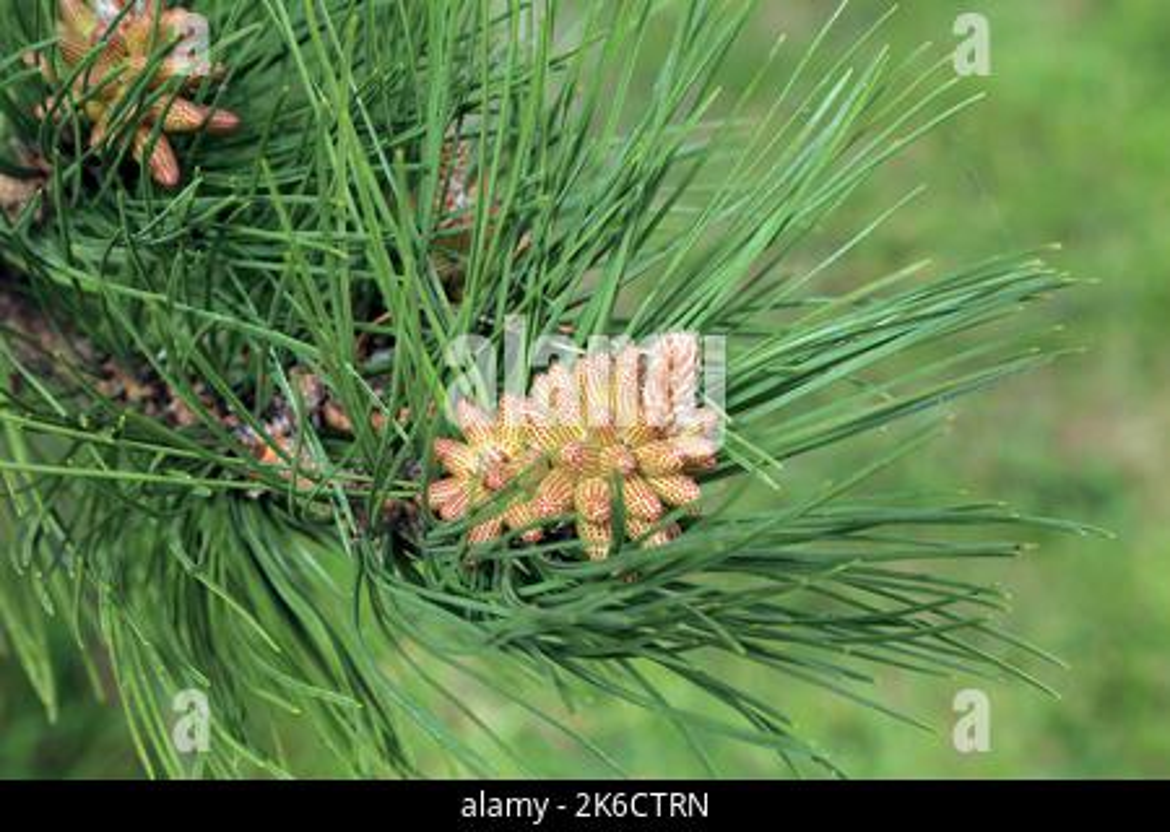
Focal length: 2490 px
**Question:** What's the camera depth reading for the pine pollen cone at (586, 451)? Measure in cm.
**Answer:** ~43.1 cm

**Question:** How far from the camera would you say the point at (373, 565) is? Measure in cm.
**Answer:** ~46.5 cm

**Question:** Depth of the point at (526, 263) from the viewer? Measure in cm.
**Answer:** ~46.0 cm

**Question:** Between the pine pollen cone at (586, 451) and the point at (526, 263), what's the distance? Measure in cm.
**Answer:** ~4.6 cm

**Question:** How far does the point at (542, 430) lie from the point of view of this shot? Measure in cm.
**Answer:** ~43.4 cm

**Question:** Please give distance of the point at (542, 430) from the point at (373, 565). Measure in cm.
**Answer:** ~5.1 cm

